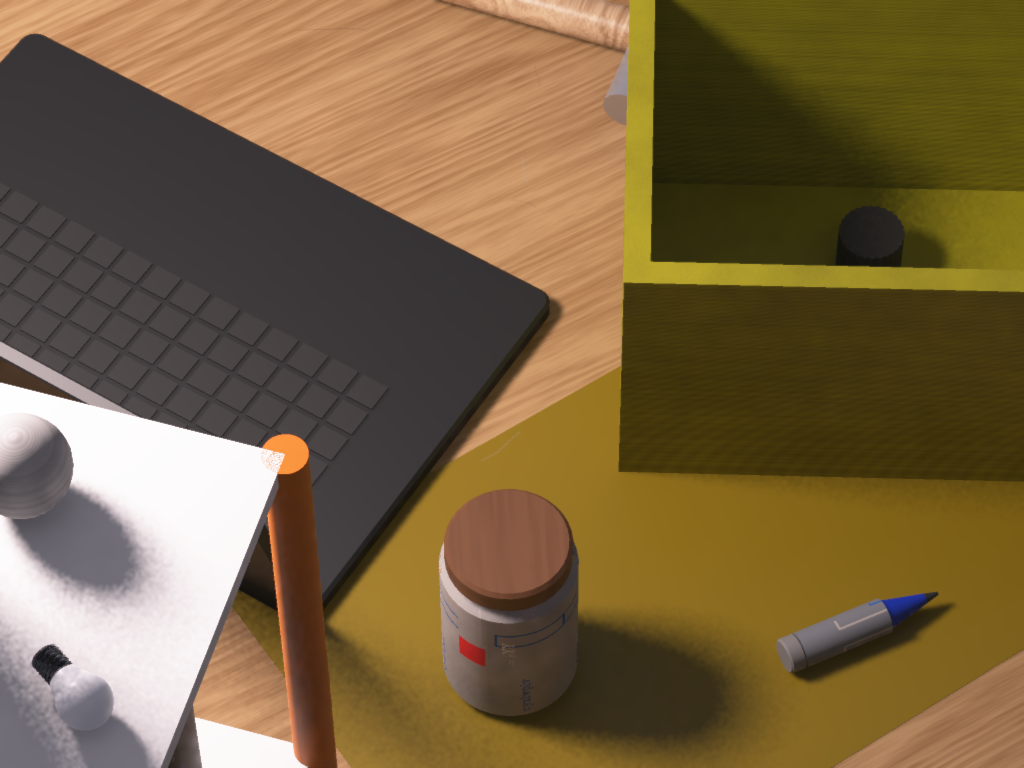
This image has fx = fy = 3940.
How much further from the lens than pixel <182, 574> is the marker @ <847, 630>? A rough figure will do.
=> 0.5 m
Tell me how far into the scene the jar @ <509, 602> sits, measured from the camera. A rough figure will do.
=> 1.9 m
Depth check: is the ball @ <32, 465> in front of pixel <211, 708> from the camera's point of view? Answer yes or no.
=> yes
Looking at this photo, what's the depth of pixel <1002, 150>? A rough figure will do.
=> 2.1 m
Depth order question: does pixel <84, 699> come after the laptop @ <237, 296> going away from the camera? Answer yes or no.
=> no
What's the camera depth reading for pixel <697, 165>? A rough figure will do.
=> 2.1 m
